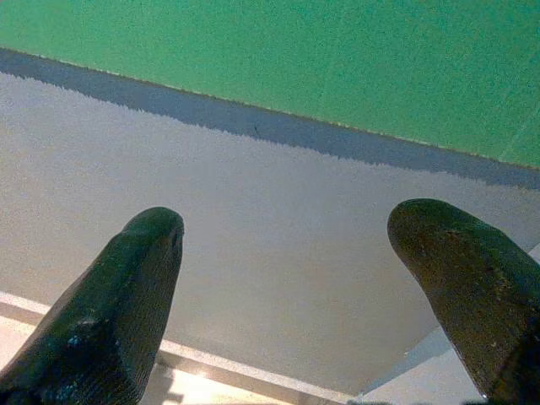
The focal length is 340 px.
- the spot at (x=305, y=100) depth (from camera): 21cm
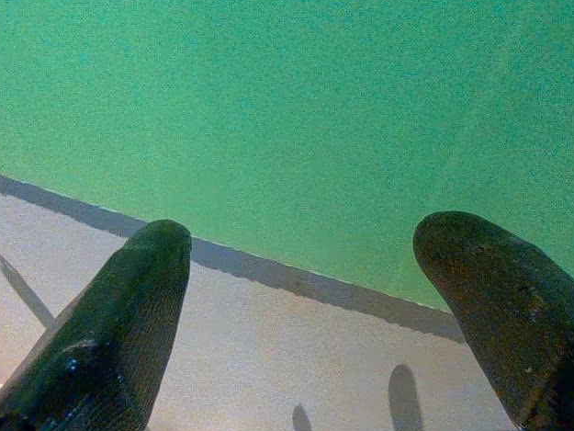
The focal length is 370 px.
- the spot at (x=61, y=47) depth (from camera): 13cm
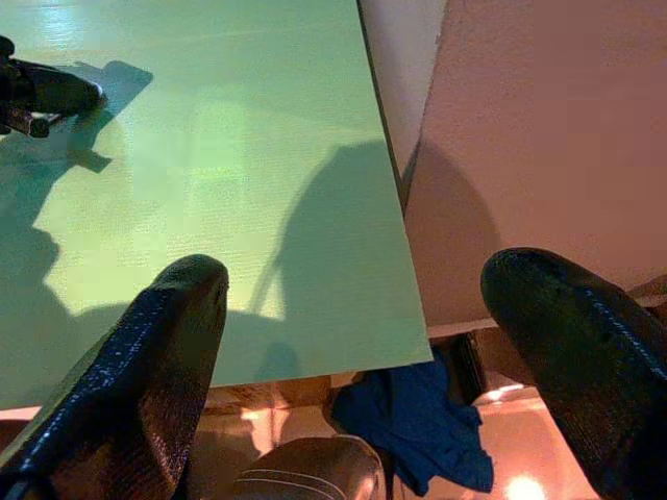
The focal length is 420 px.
- the spot at (x=547, y=304) depth (from camera): 8cm
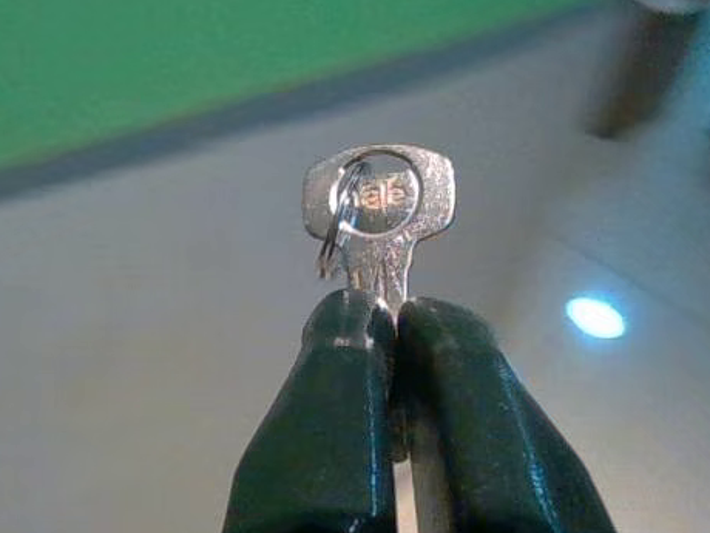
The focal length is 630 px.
- the spot at (x=395, y=195) depth (from camera): 12cm
